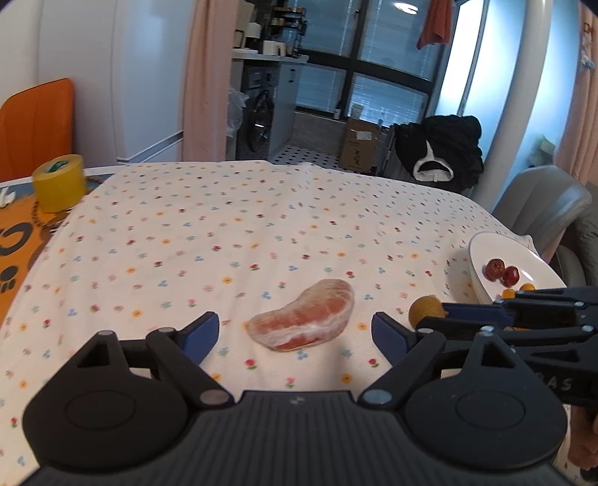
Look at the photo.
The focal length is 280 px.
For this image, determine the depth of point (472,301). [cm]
24.7 centimeters
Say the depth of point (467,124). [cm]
100.5 centimeters
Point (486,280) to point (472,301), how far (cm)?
4.9 centimeters
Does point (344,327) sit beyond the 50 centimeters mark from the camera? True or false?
False
